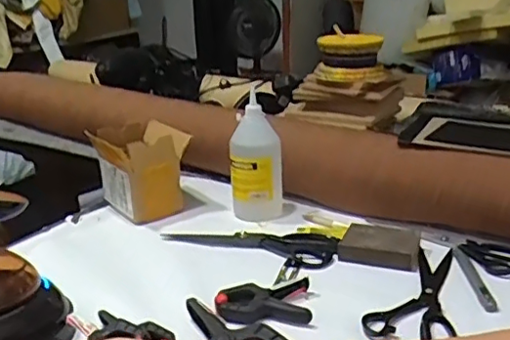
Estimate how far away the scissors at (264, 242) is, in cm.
82.2
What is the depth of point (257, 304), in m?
0.66
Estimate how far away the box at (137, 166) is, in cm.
94.2
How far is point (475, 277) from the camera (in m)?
0.73
